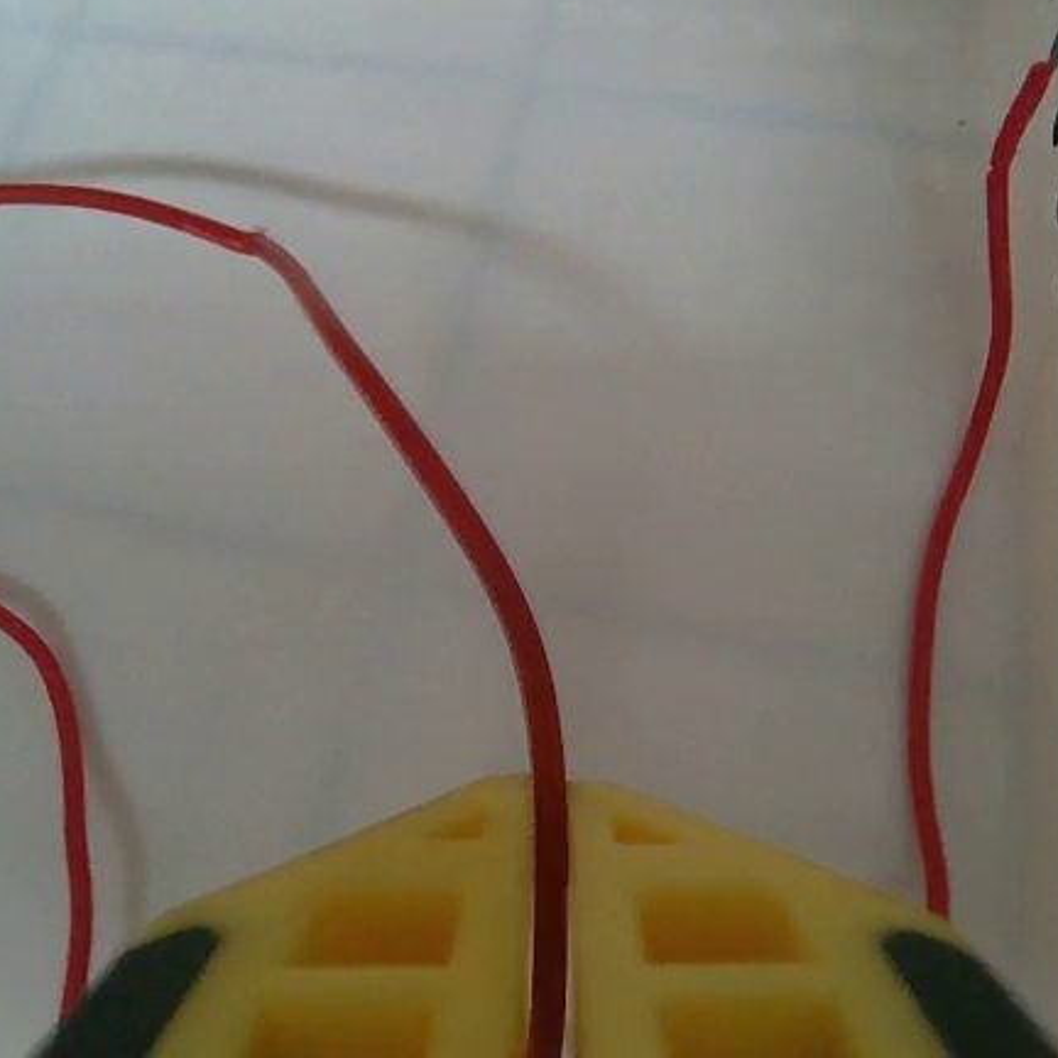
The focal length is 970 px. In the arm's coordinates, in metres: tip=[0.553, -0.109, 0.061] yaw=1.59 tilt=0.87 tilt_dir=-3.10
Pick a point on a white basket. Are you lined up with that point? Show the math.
White basket: at (623, 157)
Where the gripper would land if lowered straight down: (555, 849)
Gap right in the picture ≈ 0.013 m
Gap up in the picture ≈ 0.120 m
Picture right, in the arm's axes = (cos(yaw), sin(yaw)) = (cos(1.59), sin(1.59)) = (-0.019, 1.000)
Picture up, in the arm's axes = (-sin(yaw), cos(yaw)) = (-1.000, -0.019)
Move = gap right · picture right + gap up · picture up = 0.013 · (-0.019, 1.000) + 0.120 · (-1.000, -0.019) = (-0.120, 0.011) m
New position = tip + move = (0.553, -0.109) + (-0.120, 0.011) = (0.433, -0.098) m
Distance to move = √((-0.120)² + 0.011²) = 0.121 m
Lined up (within 0.02 m)? 0.121 ≥ 0.02, so no
